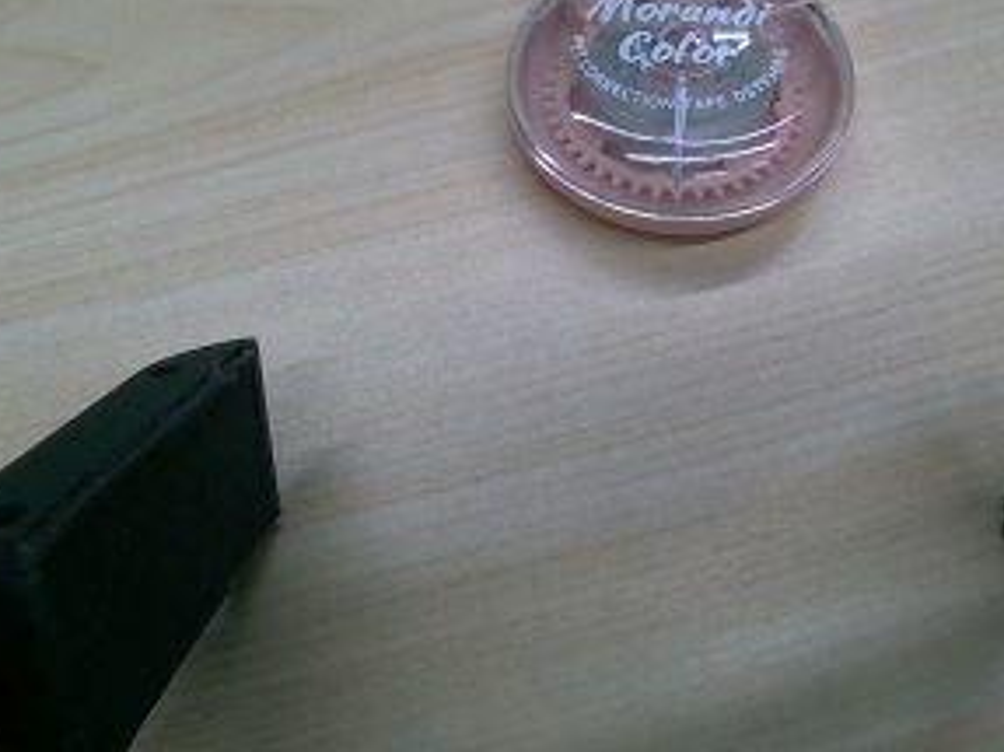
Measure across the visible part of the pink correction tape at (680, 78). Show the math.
Real size ~ 5.2 cm
Edges: (512, 73), (851, 73)
Size in pixels = 851 - 512 = 339 px
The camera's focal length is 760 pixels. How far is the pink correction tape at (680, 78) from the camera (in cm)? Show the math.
Distance from the camera = focal length * real size / size in pixels = 760 * 5.2 / 339 = 11.7 cm
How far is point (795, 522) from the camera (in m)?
0.096
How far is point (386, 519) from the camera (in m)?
0.097
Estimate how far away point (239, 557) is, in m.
0.082
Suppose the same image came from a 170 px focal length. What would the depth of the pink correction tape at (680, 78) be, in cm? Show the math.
Distance from the camera = focal length * real size / size in pixels = 170 * 5.2 / 339 = 2.6 cm
